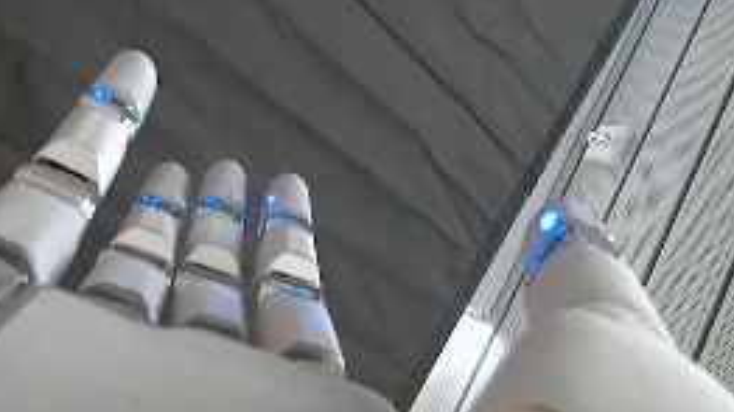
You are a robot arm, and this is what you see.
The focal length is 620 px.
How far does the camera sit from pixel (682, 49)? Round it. The depth of pixel (682, 49) is 200 centimetres.
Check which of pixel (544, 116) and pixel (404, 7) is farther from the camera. For pixel (544, 116) versus pixel (404, 7), the deeper object is pixel (544, 116).
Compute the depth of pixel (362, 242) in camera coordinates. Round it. The distance between the lens and pixel (362, 242) is 89 centimetres.
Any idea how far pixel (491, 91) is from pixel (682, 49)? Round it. The actual distance between pixel (491, 91) and pixel (682, 49) is close to 134 centimetres.
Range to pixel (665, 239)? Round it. Pixel (665, 239) appears at a camera distance of 171 centimetres.
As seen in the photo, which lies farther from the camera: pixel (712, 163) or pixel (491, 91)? For pixel (712, 163) versus pixel (491, 91), the deeper object is pixel (712, 163).
